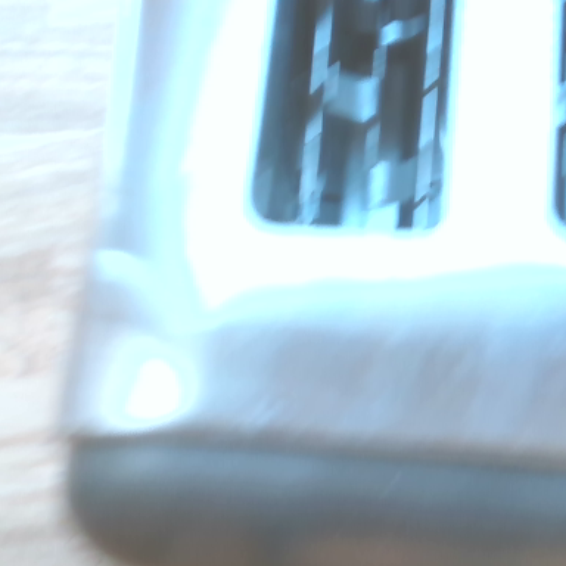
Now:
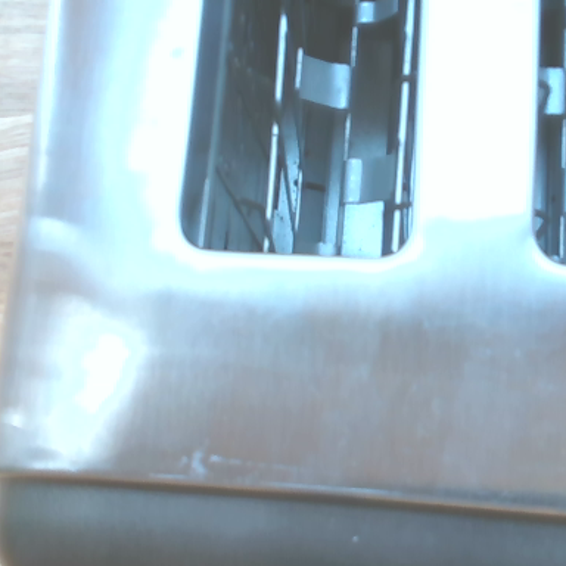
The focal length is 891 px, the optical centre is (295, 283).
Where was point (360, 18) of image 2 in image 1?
[381, 41]
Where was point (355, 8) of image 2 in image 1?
[377, 32]
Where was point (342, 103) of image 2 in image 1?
[366, 115]
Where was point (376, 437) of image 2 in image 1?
[415, 388]
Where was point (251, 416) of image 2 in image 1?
[306, 372]
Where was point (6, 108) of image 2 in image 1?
[37, 127]
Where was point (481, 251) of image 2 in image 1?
[503, 230]
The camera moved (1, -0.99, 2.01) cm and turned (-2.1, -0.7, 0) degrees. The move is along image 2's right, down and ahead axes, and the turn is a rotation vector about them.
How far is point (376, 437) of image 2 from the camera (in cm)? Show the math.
Same point in image 1: (415, 388)
Lens distortion: small
With the camera's turn undone = (415, 388) rotated by (2.1, 0.7, 0) degrees = (426, 355)
Disparity in y = 355 − 437 = -82 px
Pixels from centre = 355 − 283 = 72 px
Depth = (focal length × move down − pixels from centre × move ahead) ÷ disparity = (891 × (-0.99) − 72 × 2.01) ÷ (-82) = (-882.09 − 144.72) ÷ (-82) = -1026.81 ÷ (-82) = 12.5 cm
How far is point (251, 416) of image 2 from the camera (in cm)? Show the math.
Same point in image 1: (306, 372)
Lens distortion: small
With the camera's turn undone = (306, 372) rotated by (2.1, 0.7, 0) degrees = (317, 339)
Disparity in y = 339 − 416 = -77 px
Pixels from centre = 339 − 283 = 56 px
Depth = (focal length × move down − pixels from centre × move ahead) ÷ disparity = (891 × (-0.99) − 56 × 2.01) ÷ (-77) = (-882.09 − 112.56) ÷ (-77) = -994.65 ÷ (-77) = 12.9 cm
